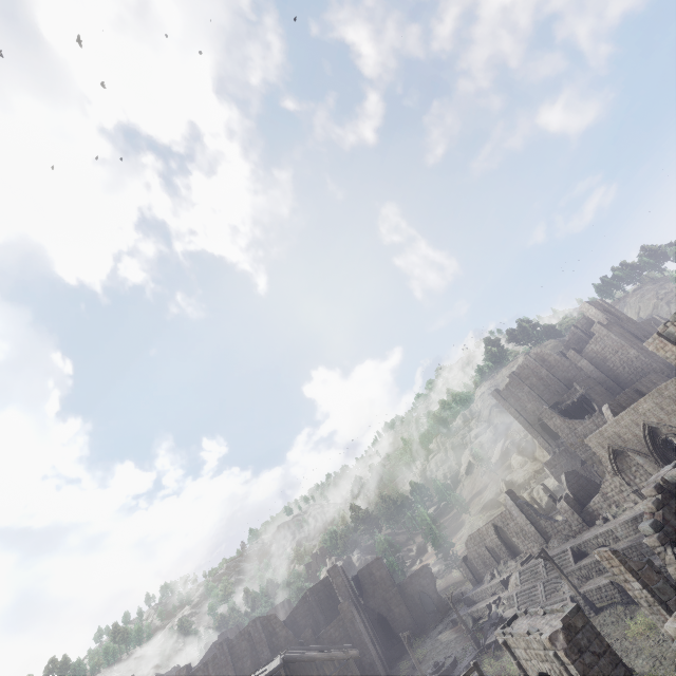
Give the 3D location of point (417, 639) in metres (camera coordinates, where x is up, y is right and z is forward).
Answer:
(-40.73, 10.77, 45.66)

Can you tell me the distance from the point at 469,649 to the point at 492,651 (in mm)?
5417

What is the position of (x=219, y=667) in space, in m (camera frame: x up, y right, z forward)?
(-37.48, -13.54, 38.50)

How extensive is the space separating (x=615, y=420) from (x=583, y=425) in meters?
13.9

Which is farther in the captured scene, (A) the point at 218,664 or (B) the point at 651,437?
(A) the point at 218,664

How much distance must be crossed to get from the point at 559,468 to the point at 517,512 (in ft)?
54.7

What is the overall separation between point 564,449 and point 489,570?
65.5 ft

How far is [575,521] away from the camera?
33.4 m

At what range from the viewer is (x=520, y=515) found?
126 ft

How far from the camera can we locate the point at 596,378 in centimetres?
4722

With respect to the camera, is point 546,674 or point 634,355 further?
point 634,355

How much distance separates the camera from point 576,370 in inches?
1946

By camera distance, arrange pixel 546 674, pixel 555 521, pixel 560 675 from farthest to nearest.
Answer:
pixel 555 521 > pixel 546 674 > pixel 560 675

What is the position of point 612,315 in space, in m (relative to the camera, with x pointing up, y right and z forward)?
(3.45, 41.66, 51.38)

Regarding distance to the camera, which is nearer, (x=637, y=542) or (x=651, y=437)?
(x=637, y=542)

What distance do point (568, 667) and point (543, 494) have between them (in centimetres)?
5685

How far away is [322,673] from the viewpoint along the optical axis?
2825 centimetres

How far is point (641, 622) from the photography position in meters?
21.3

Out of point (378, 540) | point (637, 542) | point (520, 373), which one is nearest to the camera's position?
point (637, 542)

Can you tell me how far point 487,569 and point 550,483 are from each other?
1051 inches

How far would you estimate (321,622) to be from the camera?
151 feet

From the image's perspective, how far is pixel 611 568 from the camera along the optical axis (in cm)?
1620

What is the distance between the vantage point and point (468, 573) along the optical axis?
45906 mm
